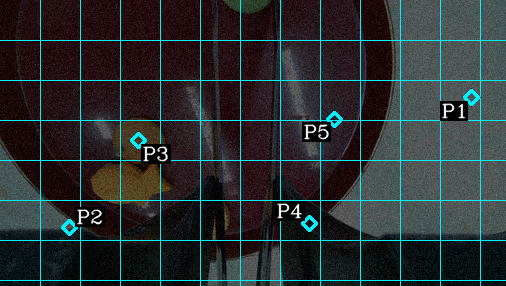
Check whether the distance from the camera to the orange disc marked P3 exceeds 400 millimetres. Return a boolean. false
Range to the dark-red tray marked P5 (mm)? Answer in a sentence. The distance between the lens and the dark-red tray marked P5 is 225 millimetres.
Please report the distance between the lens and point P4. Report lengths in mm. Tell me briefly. The depth of point P4 is 82 millimetres.
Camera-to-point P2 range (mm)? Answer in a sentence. The picture puts point P2 at a depth of 247 millimetres.
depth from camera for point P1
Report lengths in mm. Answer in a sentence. The range from the camera to point P1 is 230 millimetres.
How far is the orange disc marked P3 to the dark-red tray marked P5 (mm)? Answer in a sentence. Measured point to point, the orange disc marked P3 and the dark-red tray marked P5 are 168 millimetres apart.
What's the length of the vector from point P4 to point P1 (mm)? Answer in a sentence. The direct distance between point P4 and point P1 works out to 242 millimetres.
